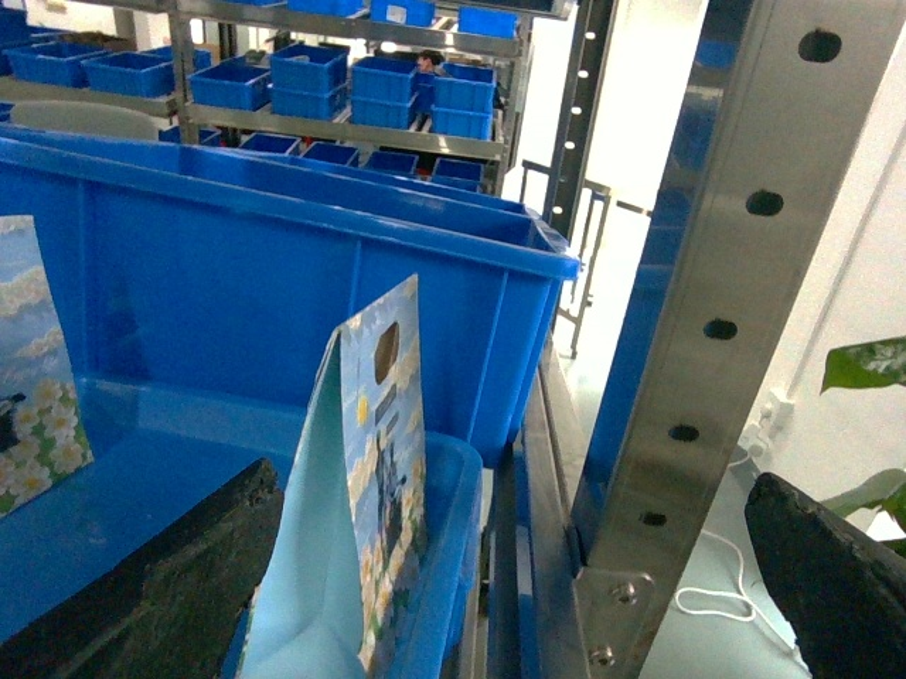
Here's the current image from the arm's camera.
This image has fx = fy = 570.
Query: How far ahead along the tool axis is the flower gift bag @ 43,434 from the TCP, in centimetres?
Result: 17.9
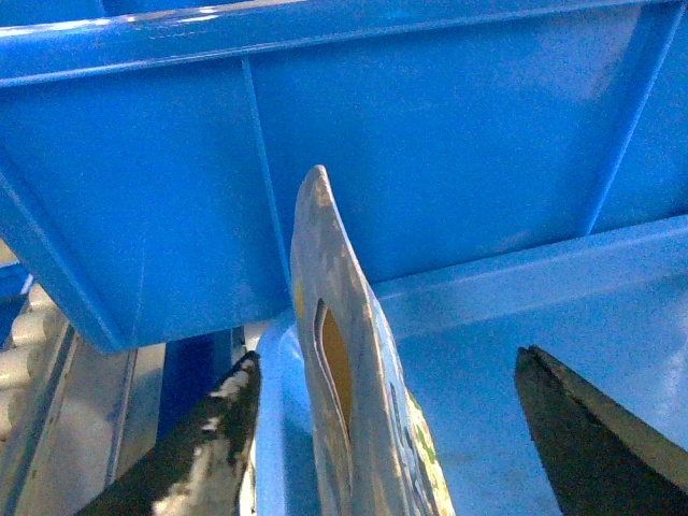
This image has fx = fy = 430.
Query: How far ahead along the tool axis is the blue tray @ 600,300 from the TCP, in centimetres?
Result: 14.8
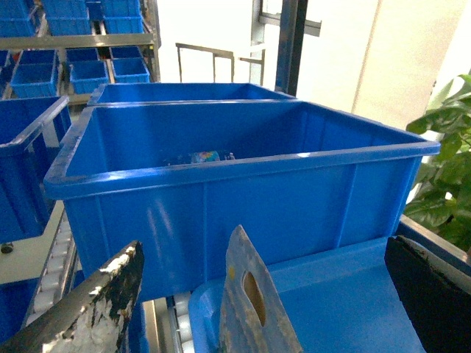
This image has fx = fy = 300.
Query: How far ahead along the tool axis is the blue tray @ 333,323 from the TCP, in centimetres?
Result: 13.8
